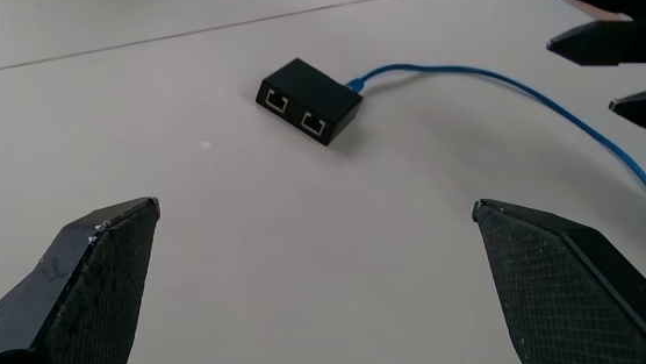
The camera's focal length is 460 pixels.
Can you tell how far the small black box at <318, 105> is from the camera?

280 millimeters

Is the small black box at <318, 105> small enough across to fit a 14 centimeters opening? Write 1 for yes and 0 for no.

1

